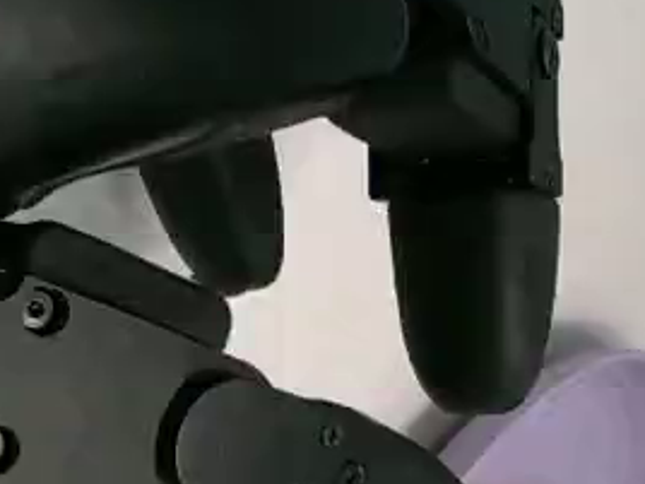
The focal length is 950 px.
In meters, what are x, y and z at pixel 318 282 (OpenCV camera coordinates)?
(0.000, 0.011, 0.241)

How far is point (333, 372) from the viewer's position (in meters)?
0.255

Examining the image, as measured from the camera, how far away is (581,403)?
1.105ft

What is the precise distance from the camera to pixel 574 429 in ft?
1.122

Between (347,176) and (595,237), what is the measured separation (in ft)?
0.401

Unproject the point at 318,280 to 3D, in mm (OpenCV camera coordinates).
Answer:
(0, 10, 241)

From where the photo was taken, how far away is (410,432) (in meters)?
0.284

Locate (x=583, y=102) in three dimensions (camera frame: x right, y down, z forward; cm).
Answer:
(8.1, -4.3, 29.2)

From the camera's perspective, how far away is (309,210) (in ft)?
0.763

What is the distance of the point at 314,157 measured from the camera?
8.98 inches

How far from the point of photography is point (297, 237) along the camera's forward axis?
232 mm

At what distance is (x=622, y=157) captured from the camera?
316 millimetres

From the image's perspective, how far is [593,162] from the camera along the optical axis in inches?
12.05
